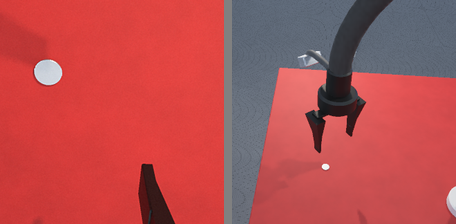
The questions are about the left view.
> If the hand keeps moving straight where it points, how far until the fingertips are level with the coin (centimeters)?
Approx. 9.0 cm.
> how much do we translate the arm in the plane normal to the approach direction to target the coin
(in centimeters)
0.9 cm left and 1.3 cm up.
